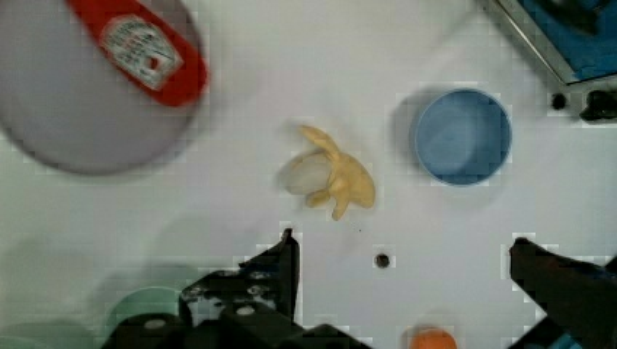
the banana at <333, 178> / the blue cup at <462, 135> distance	0.157 m
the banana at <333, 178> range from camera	0.524 m
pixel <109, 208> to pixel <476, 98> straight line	0.444 m
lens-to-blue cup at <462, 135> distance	0.525 m
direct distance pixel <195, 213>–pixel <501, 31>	0.422 m
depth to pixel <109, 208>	0.525 m
